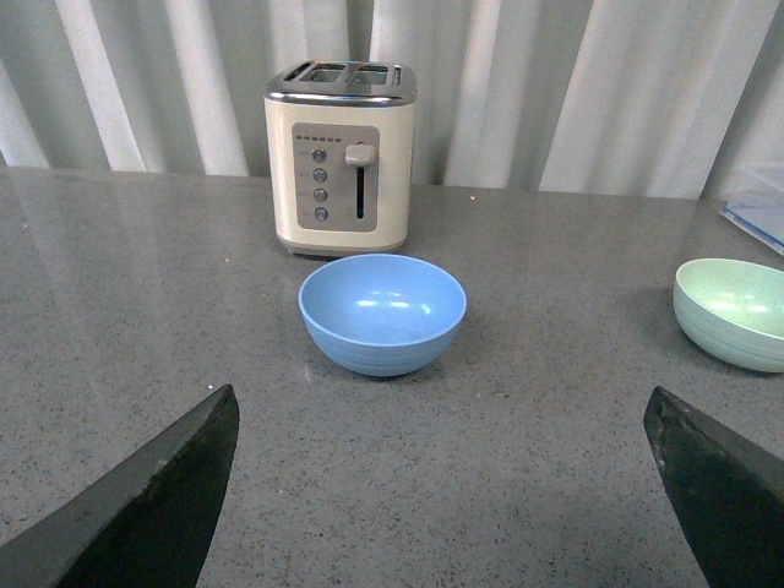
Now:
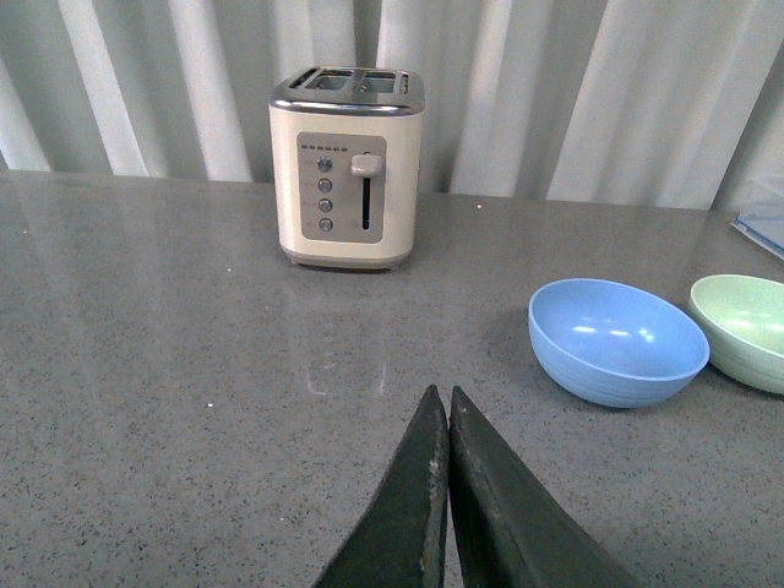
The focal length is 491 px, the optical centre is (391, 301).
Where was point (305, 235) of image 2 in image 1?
[301, 225]
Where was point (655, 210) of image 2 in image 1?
[646, 199]
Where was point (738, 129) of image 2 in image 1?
[725, 119]
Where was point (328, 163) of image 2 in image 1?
[323, 153]
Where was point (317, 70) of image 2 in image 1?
[311, 64]
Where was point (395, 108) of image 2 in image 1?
[387, 99]
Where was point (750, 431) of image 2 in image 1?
[732, 407]
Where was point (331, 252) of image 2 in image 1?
[326, 242]
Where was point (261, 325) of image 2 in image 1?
[259, 312]
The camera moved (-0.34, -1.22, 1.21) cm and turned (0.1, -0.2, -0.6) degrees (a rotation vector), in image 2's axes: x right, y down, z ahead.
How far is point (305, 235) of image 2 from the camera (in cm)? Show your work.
Match in image 1: (301, 225)
Lens distortion: small
With the camera's turn undone = (301, 225) rotated by (-0.1, 0.2, 0.6) degrees = (304, 225)
Shift in y = 225 - 235 = -10 px
Pixels from centre = 225 - 301 = -76 px
Depth = (focal length · move down - pixels from centre · move ahead) / shift = (491 · (-1.22) - (-76) · 1.21) / (-10) = (-599.02 - (-91.96)) / (-10) = -507.06 / (-10) = 50.7 cm
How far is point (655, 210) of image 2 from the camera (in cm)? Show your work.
Match in image 1: (646, 199)
Lens distortion: small
With the camera's turn undone = (646, 199) rotated by (-0.1, 0.2, 0.6) degrees = (649, 202)
Shift in y = 202 - 210 = -8 px, too small to triangulate
Depth by eye ≈ 76.4 cm
